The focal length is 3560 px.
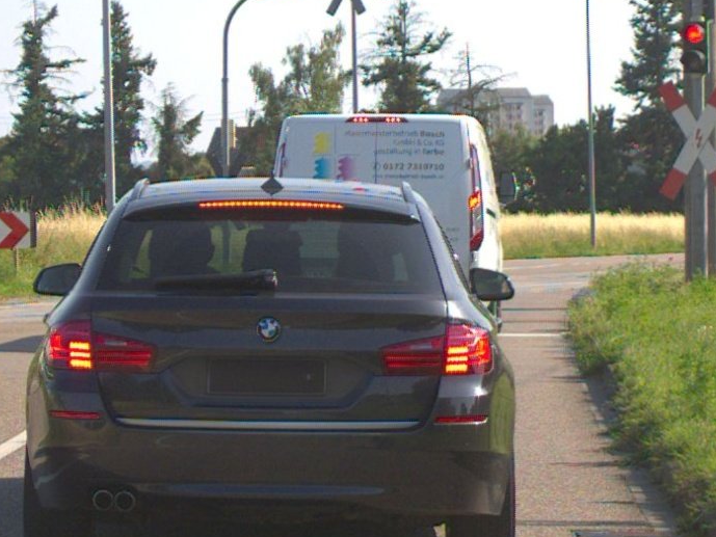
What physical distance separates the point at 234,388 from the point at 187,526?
101cm

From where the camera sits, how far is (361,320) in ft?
41.4

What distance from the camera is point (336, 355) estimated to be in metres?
12.6

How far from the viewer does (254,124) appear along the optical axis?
221 feet

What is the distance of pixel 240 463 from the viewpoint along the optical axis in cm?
1251

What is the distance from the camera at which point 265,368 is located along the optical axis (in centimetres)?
1249

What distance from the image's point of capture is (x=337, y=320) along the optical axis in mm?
12588

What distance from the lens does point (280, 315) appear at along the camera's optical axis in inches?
494

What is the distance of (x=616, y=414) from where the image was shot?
22128mm

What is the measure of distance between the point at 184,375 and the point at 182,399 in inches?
5.2

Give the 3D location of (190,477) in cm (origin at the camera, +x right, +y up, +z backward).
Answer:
(-59, -73, -1255)

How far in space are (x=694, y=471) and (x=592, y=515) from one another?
4.79 feet

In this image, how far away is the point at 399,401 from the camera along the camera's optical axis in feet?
41.3

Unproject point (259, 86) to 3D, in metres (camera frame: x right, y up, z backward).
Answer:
(-1.87, 3.43, -67.56)

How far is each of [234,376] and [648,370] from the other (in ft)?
36.6

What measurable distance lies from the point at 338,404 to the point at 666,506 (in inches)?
168

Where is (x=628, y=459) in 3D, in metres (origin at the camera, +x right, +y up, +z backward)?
(1.42, -1.00, -18.76)
